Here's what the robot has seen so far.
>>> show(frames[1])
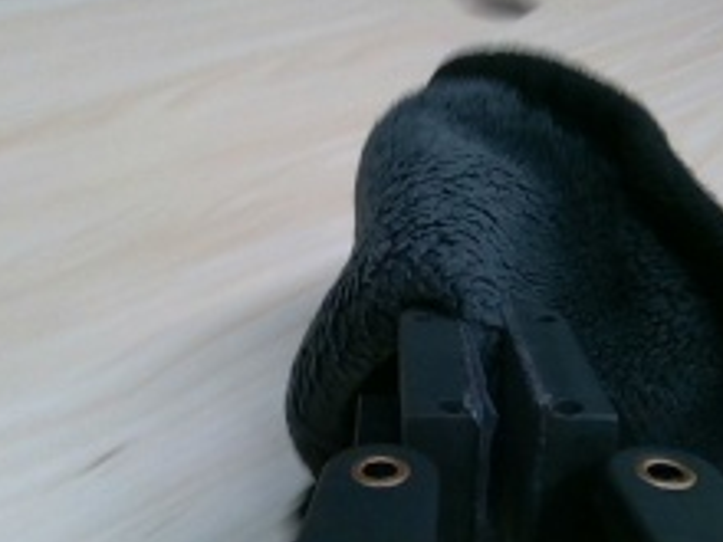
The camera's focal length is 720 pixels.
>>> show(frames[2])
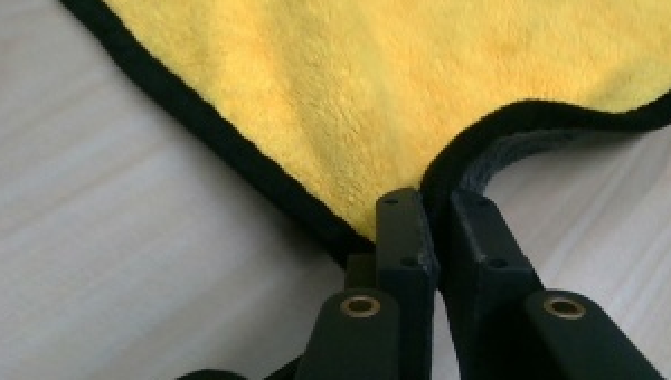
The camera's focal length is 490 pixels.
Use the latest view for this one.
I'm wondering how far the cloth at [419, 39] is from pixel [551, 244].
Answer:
The distance is about 9.5 cm.
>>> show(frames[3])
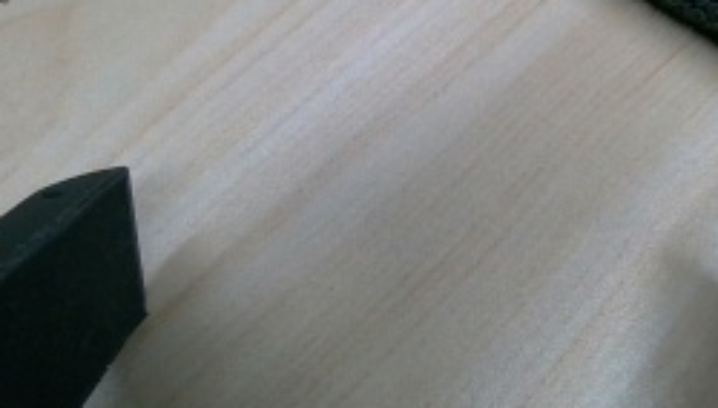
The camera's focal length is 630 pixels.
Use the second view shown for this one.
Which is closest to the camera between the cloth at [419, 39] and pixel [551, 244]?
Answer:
Pixel [551, 244] sits closer.
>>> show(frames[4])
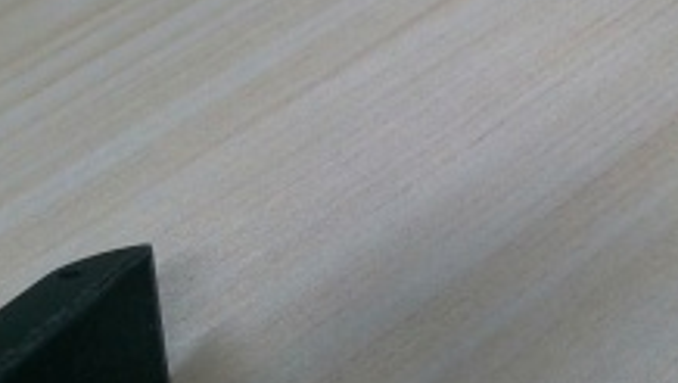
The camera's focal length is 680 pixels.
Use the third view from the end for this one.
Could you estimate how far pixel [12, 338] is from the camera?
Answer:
Somewhere near 12.4 cm.
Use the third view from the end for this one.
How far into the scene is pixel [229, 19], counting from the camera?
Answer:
Pixel [229, 19] sits about 18.6 cm away.
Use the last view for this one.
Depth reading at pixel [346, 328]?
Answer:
Approximately 10.2 cm.
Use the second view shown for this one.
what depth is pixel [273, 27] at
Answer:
Approximately 18.4 cm.
